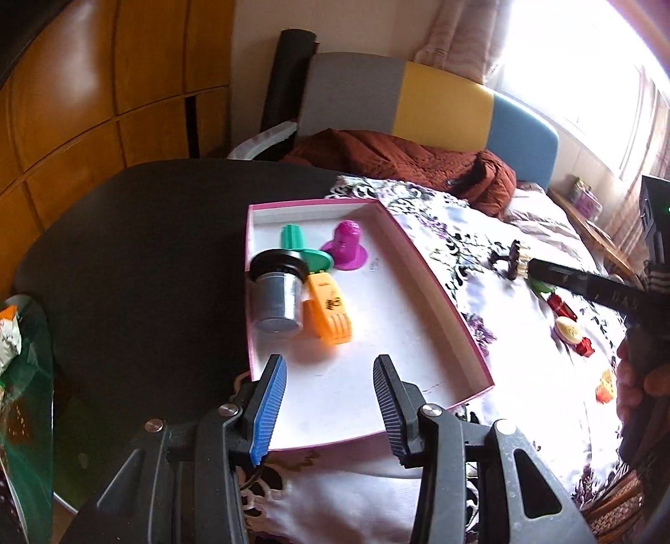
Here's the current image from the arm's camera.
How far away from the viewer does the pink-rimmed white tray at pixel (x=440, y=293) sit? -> 24.9 cm
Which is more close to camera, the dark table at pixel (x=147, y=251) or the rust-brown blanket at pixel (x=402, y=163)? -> the dark table
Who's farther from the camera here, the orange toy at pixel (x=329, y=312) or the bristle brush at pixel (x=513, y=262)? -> the bristle brush
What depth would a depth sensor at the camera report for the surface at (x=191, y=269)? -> 27.7 cm
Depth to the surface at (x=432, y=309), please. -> 26.0 cm
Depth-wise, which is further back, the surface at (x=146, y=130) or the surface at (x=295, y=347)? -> the surface at (x=146, y=130)
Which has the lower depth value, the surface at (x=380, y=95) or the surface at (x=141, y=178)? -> the surface at (x=141, y=178)
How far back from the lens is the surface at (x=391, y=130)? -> 81.6 cm
